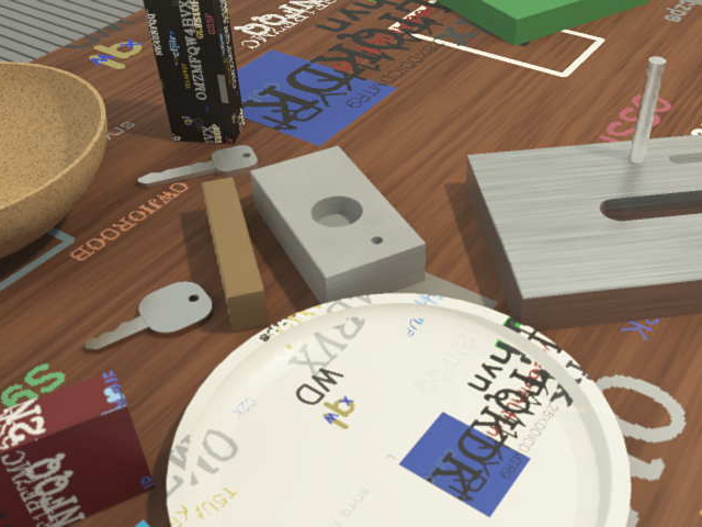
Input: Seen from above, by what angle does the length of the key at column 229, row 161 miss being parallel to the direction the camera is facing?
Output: 72°
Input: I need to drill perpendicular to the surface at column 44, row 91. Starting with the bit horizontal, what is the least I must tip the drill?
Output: 21°
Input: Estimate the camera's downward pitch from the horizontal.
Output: 40°
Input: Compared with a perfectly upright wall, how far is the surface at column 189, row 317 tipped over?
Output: 89°
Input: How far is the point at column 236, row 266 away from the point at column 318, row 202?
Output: 1.8 inches
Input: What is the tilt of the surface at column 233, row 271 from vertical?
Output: 90°
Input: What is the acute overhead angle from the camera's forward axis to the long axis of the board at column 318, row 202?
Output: 23°
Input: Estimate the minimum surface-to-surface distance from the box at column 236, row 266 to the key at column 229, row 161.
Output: 1.1 inches
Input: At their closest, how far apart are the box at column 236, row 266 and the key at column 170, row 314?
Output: 0.2 inches
